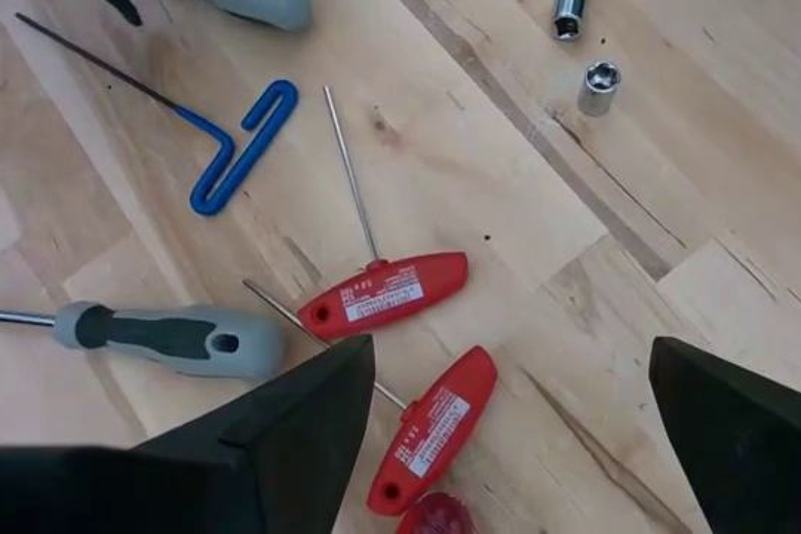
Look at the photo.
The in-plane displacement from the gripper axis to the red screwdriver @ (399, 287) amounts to 0.040 m to the left and 0.023 m down.
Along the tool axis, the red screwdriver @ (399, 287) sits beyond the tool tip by 0.093 m.
